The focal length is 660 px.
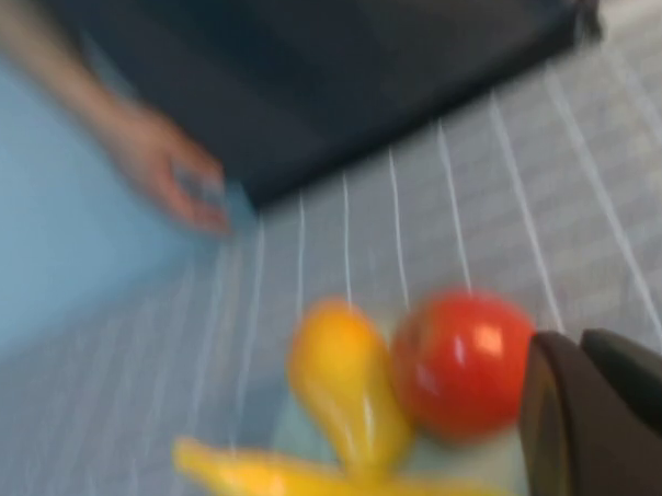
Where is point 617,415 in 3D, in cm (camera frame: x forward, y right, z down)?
(8.5, 3.6, 2.1)

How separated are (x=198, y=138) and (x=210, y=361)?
0.197 metres

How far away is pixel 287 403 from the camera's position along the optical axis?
1.541 ft

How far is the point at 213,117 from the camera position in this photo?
22.72 inches

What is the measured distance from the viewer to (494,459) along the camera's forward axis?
1.166ft

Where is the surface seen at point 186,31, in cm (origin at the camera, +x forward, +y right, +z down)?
(52.3, -11.2, -16.9)

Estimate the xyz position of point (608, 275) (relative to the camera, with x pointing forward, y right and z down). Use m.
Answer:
(0.396, 0.164, 0.016)

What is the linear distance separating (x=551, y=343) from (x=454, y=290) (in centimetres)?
35.4

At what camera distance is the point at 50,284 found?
79.5cm

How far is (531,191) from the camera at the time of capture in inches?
18.96

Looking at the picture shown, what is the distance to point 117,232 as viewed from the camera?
752mm

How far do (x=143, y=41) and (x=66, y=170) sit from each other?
0.227 metres

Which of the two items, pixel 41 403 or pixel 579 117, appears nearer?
pixel 579 117

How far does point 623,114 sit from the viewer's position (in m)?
0.480

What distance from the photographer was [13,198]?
2.337 ft

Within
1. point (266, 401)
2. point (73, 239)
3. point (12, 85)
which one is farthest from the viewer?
point (73, 239)

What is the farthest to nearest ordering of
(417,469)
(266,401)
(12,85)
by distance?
(12,85)
(266,401)
(417,469)

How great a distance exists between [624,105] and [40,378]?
644 millimetres

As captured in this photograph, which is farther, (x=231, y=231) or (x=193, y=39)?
(x=231, y=231)

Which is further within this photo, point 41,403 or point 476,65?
point 41,403

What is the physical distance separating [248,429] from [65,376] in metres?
0.319

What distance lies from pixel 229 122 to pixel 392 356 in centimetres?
30.3

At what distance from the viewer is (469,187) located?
0.524 meters
